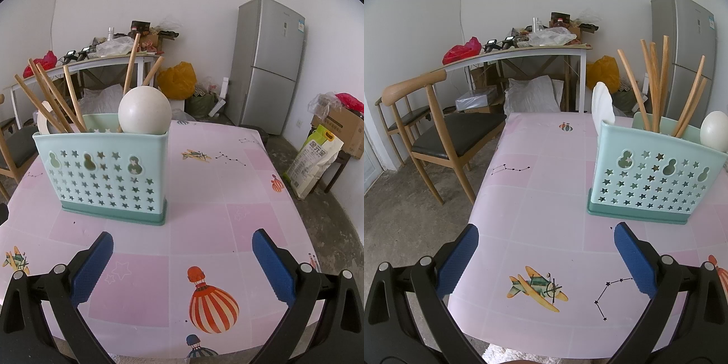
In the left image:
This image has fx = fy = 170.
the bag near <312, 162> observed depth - 915 millimetres
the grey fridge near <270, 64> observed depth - 1256 millimetres
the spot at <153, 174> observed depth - 191 millimetres
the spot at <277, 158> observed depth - 1431 millimetres
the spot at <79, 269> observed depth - 62 millimetres
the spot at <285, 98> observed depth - 1495 millimetres
